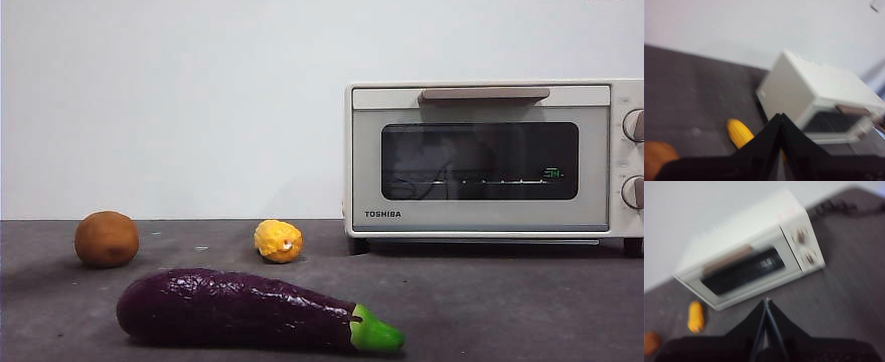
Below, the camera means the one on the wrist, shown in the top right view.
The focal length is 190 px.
### Based on this wrist cam shot, is the potato located at (658, 160) left of where the TCP is now? (Y/N)
Y

### Based on this wrist cam shot, is the oven located at (818, 95) left of where the TCP is now? (Y/N)
N

### In the direction the gripper is pointing, how far off is the oven located at (818, 95) (centimetres)? A rough figure will do. Tell me briefly.
I'd say 27 centimeters.

